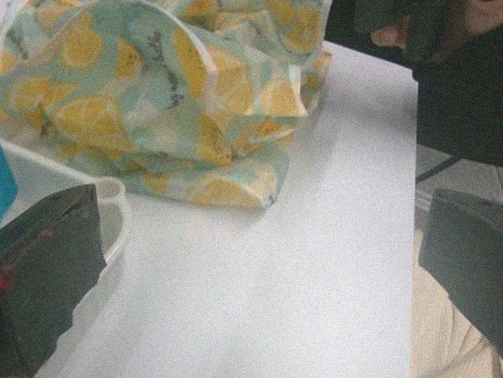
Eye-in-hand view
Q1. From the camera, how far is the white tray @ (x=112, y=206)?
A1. 0.149 metres

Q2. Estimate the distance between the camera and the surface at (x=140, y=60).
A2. 0.157 metres

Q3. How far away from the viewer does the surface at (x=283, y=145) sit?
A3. 0.235 metres

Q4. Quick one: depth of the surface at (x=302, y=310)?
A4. 0.175 metres

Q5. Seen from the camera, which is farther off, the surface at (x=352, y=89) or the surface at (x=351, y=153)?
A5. The surface at (x=352, y=89)

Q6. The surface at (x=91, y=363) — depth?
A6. 0.135 metres

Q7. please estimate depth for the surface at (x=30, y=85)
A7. 0.161 metres

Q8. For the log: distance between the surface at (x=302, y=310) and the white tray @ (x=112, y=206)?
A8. 0.107 metres

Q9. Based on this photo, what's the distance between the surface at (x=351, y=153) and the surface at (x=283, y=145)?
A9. 0.073 metres

